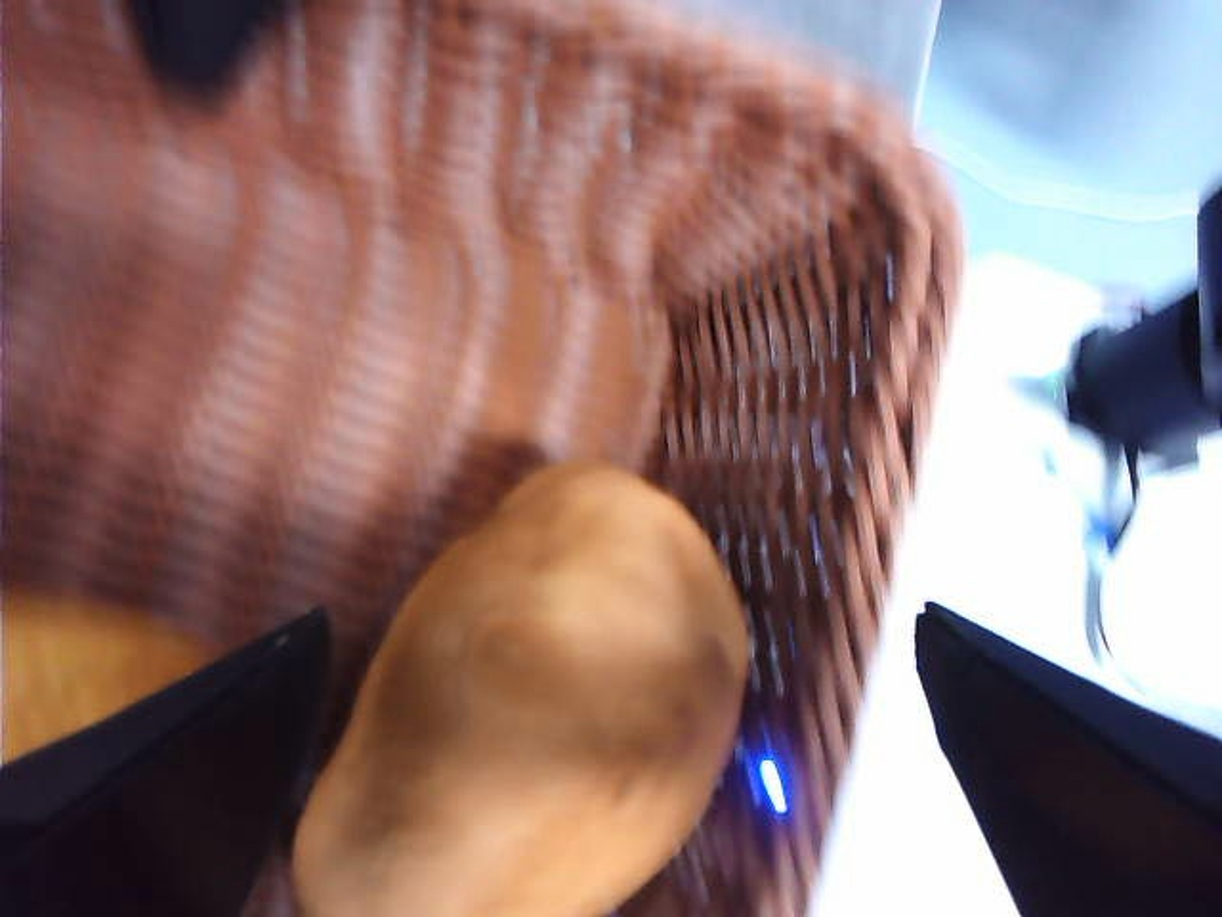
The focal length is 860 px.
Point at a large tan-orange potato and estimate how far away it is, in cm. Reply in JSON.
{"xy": [545, 709], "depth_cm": 14.2}
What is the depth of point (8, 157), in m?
0.202
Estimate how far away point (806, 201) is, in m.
0.211
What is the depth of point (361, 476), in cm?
20.9
